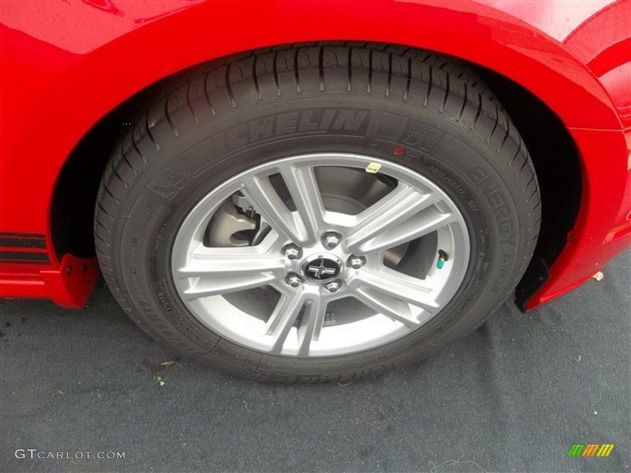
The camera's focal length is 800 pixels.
Question: Between the black tire at pixel (375, 126) and the spot at pixel (201, 185), what's the distance?
A) 26 cm
B) 55 cm
Answer: A

Question: is the camera less than 86 cm away from the wheel spoke at pixel (229, 270)
A) Yes
B) No
Answer: B

Question: camera to the silver alloy wheel at pixel (315, 241) distance pls
A) 126 cm
B) 85 cm
Answer: A

Question: distance from camera to the spot at pixel (172, 90)?
A) 112 cm
B) 67 cm
Answer: A

Question: Report the depth value at the black tire at pixel (375, 126).
A) 236 cm
B) 52 cm
C) 25 cm
D) 111 cm
Answer: D

Question: Compute the depth of the spot at pixel (187, 273) in camera coordinates.
A) 32 cm
B) 64 cm
C) 125 cm
Answer: C

Question: How far away does the spot at pixel (427, 95) sit from the point where this was shot?
A) 237 cm
B) 76 cm
C) 162 cm
D) 111 cm
Answer: D

